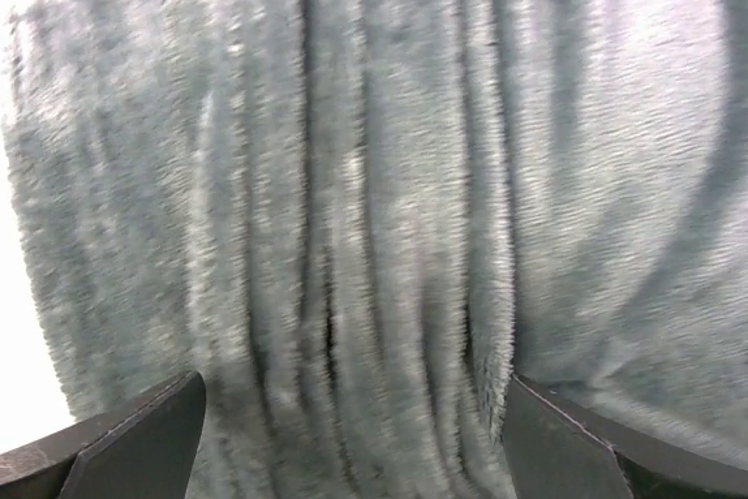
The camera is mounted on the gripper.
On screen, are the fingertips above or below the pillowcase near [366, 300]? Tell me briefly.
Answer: The fingertips appear below the pillowcase near [366, 300] in the 2D image.
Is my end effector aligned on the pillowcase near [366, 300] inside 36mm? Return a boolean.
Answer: true
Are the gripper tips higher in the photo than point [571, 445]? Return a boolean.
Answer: True.
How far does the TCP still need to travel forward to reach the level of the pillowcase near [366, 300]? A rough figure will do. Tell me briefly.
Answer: About 14mm, forward only.
